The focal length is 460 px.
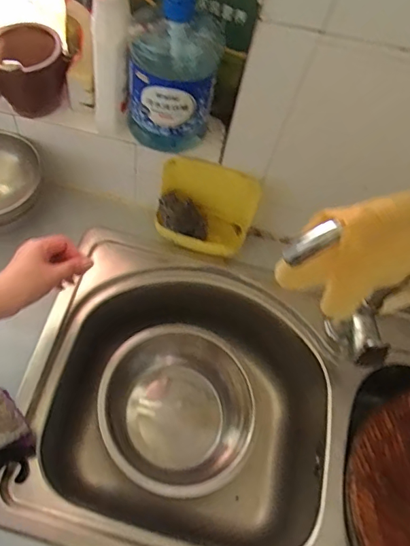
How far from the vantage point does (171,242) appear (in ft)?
2.541

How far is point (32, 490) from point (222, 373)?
1.077ft

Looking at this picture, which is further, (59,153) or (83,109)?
(59,153)

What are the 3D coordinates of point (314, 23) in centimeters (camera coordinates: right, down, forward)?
(11.2, -25.7, 46.5)

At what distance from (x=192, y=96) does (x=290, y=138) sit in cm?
13.9

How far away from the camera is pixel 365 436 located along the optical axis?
2.317 ft

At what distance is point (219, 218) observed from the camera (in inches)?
30.97

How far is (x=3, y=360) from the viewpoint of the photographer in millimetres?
742

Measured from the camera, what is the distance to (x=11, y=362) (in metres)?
0.745

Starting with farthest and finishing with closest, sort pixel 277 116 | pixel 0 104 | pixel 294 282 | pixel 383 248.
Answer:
1. pixel 0 104
2. pixel 277 116
3. pixel 294 282
4. pixel 383 248

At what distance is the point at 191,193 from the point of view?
745 mm

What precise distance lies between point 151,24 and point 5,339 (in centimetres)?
53.2

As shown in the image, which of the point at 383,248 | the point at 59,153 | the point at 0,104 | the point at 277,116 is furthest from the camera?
the point at 59,153

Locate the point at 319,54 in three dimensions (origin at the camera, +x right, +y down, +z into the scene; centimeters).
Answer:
(12.3, -23.6, 49.2)

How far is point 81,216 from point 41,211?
80 mm

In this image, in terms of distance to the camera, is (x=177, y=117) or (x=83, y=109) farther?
(x=83, y=109)

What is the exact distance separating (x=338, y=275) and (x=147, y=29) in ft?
1.212

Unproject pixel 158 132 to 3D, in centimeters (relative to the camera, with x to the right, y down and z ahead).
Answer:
(-6.8, -20.4, 64.6)

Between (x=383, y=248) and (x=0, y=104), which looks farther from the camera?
(x=0, y=104)

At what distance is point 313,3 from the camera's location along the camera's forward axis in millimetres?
448

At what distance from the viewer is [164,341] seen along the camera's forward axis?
2.596 feet

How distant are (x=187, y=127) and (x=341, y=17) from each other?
0.242 meters

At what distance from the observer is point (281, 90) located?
0.547m
